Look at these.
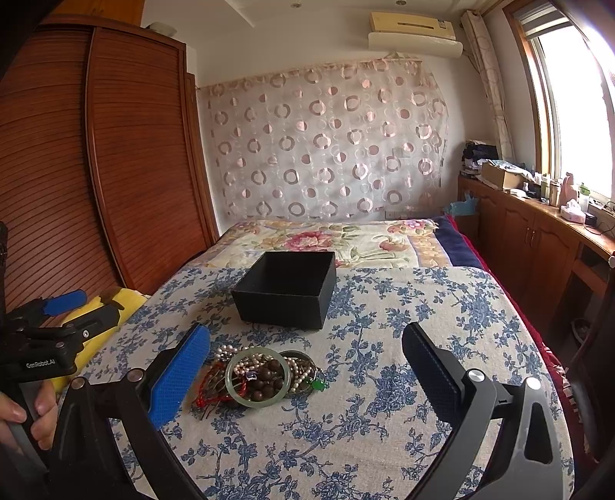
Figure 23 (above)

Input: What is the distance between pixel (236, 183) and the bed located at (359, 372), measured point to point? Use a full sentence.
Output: distance from pixel (236, 183) to the bed located at (359, 372) is roughly 232.2 cm
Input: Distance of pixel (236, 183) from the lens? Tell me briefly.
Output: The z-distance from the camera to pixel (236, 183) is 224.4 cm.
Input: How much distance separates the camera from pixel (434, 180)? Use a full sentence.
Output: From where the picture was taken, pixel (434, 180) is about 187.5 cm away.
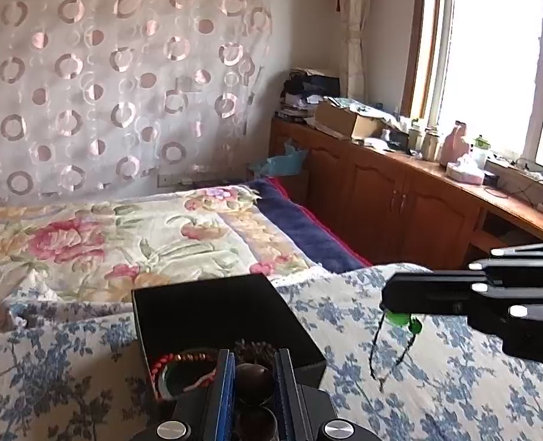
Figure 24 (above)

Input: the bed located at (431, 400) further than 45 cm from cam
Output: No
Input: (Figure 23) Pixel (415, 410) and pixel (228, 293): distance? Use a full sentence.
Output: A string stretched from pixel (415, 410) to pixel (228, 293) would measure 36.0 cm.
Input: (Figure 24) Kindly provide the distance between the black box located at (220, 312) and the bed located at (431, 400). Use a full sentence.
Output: The 3D distance between the black box located at (220, 312) and the bed located at (431, 400) comes to 22.2 cm.
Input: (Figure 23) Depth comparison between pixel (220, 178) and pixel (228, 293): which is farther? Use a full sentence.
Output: Seen from the camera, of pixel (220, 178) and pixel (228, 293) the further one is pixel (220, 178).
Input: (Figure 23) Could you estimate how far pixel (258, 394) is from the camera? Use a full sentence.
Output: Relative to the camera, pixel (258, 394) sits at a depth of 21.7 cm.
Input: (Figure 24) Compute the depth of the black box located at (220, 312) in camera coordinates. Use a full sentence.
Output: The picture puts the black box located at (220, 312) at a depth of 33.3 cm.
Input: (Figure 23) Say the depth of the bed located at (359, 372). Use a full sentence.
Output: From where the picture was taken, the bed located at (359, 372) is about 24.1 cm away.
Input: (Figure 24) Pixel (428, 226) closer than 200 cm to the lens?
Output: Yes
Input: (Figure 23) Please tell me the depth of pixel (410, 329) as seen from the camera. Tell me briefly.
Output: The depth of pixel (410, 329) is 9.7 cm.
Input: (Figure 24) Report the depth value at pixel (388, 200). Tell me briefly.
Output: The distance between the lens and pixel (388, 200) is 163.3 cm.
